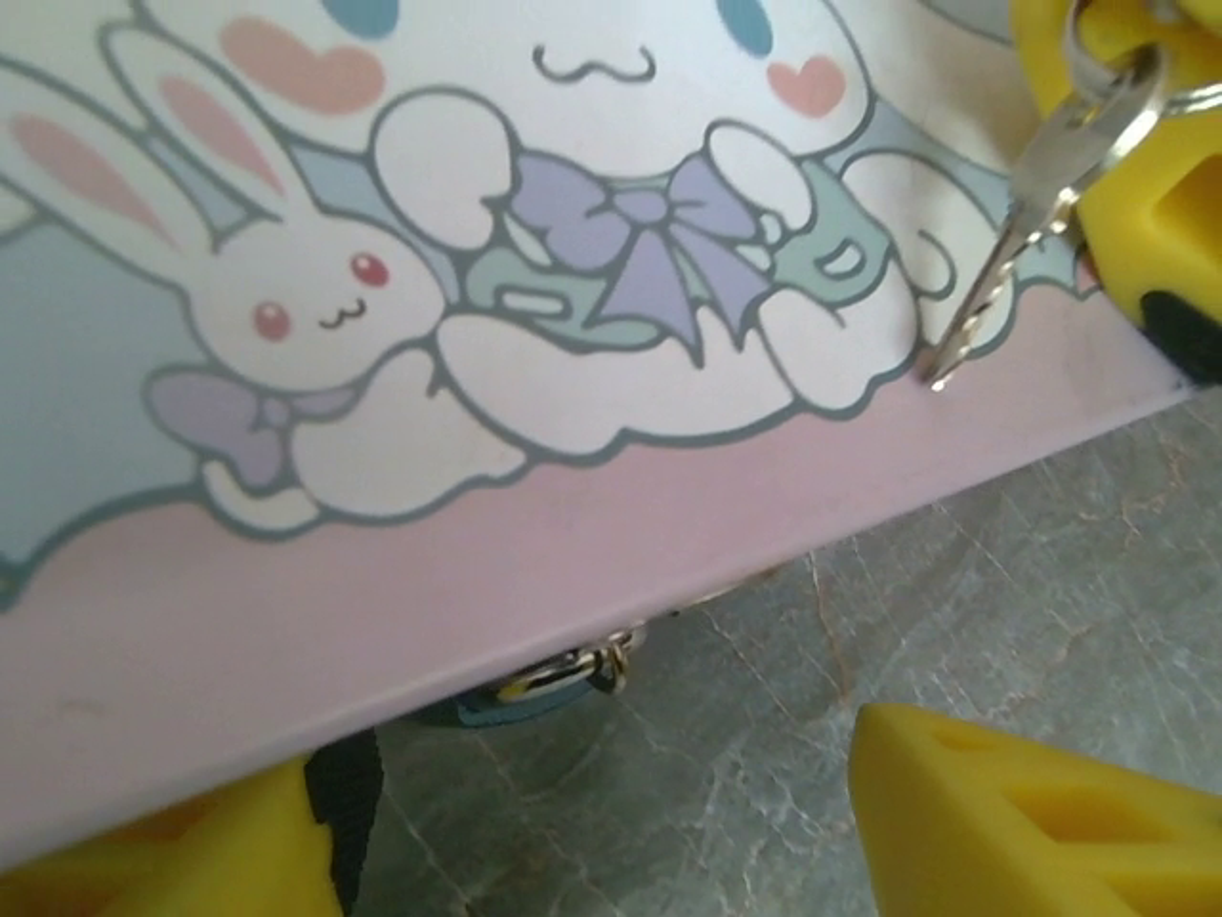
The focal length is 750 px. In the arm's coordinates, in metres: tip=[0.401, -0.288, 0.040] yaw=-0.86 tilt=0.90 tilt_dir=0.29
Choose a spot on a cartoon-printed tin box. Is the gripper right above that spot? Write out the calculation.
Cartoon-printed tin box: at (575, 505)
Where the gripper would land: (539, 737)
Gap right in the image ≈ -0.020 m, after correcting for the viewing angle (in raw pixels, the point is right of the landing spot)
Gap up in the image ≈ 0.018 m
Image right, in the arm's axes = (cos(yaw), sin(yaw)) = (cos(-0.86), sin(-0.86)) = (0.652, -0.758)
Image up, in the arm's axes = (-sin(yaw), cos(yaw)) = (0.758, 0.652)
Move = gap right × image right + gap up × image up = -0.020 × (0.652, -0.758) + 0.018 × (0.758, 0.652) = (0.001, 0.027) m
Target = tip + move = (0.401, -0.288) + (0.001, 0.027) = (0.402, -0.261) m
Length of the move = √(0.001² + 0.027²) = 0.027 m
Lined up (within 0.02 m)? 0.027 ≥ 0.02, so no
